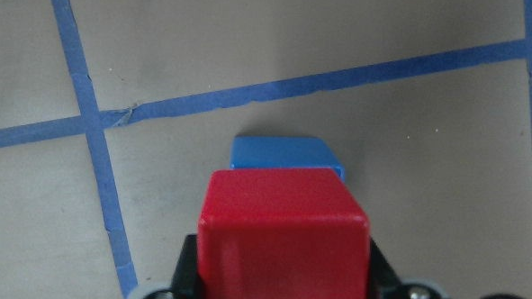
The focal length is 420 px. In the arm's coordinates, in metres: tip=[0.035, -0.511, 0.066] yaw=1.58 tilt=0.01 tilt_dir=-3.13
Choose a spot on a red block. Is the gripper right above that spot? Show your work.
Red block: pixel (281, 244)
Going straight down, the gripper lands at: (276, 255)
Gap right in the image ≈ -0.001 m
Gap up in the image ≈ 0.022 m
Image right, in the arm's axes = (cos(yaw), sin(yaw)) = (cos(1.58), sin(1.58)) = (-0.009, 1.000)
Image up, in the arm's axes = (-sin(yaw), cos(yaw)) = (-1.000, -0.009)
Move = gap right × image right + gap up × image up = -0.001 × (-0.009, 1.000) + 0.022 × (-1.000, -0.009) = (-0.022, -0.001) m
Goal = tip + move = (0.035, -0.511) + (-0.022, -0.001) = (0.013, -0.512) m
Distance to move = √((-0.022)² + (-0.001)²) = 0.022 m
Lined up (within 0.02 m)? 0.022 ≥ 0.02, so no
